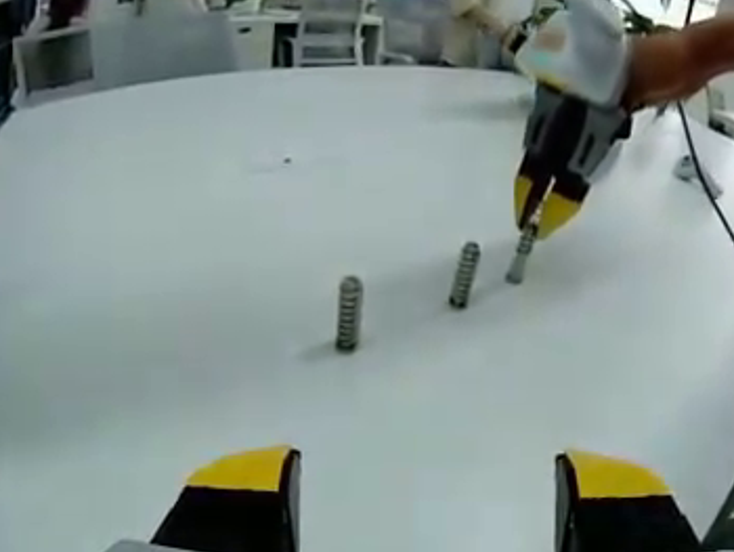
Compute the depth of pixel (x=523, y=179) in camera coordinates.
35.7 centimetres

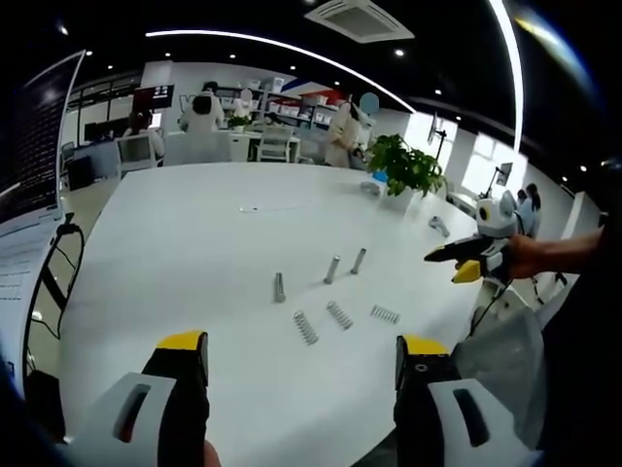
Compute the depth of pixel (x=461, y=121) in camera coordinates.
365.8 centimetres

